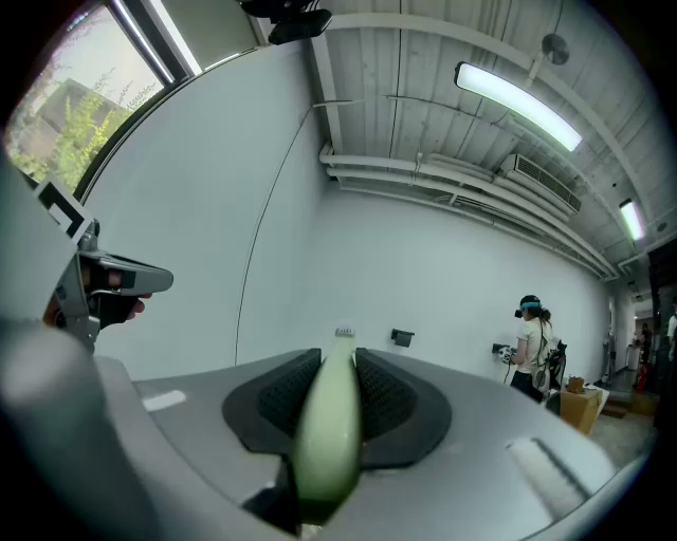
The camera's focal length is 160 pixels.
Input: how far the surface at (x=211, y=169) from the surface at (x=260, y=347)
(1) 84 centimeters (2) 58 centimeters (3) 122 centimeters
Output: 3
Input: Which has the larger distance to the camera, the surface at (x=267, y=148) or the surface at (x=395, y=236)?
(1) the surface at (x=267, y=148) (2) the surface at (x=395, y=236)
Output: 2
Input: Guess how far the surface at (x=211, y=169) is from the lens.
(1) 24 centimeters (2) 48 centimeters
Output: 2
